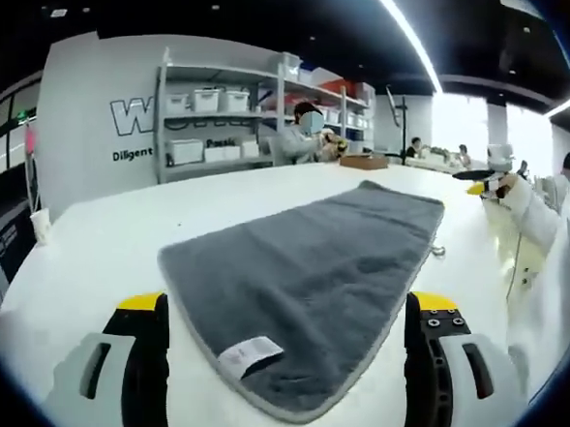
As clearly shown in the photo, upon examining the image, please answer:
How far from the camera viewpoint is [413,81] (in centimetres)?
375.7

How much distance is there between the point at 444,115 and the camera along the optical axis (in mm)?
3970

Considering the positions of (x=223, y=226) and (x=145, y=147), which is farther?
(x=145, y=147)

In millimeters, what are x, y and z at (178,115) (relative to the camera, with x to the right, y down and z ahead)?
(-1070, -969, 1688)

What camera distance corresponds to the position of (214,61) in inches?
86.73

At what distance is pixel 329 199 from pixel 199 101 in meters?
1.91

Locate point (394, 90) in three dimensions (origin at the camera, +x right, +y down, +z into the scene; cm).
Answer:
(323.7, -358.5, 461.6)

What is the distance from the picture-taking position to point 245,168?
3.01 metres

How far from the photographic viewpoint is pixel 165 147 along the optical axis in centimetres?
205.0

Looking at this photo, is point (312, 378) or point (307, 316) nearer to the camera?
point (312, 378)

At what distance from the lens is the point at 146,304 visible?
8.2cm

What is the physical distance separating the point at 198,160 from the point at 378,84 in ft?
16.81

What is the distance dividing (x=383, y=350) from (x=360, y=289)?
9.2 cm

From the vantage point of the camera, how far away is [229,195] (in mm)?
654

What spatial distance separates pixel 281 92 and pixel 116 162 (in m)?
2.26

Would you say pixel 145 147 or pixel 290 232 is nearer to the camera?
pixel 290 232

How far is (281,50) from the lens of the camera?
2812 mm

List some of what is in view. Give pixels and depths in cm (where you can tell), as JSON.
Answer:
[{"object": "grey towel", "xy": [311, 274], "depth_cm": 26.1}, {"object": "white cup", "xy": [40, 228]}, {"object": "white table", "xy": [98, 255]}]
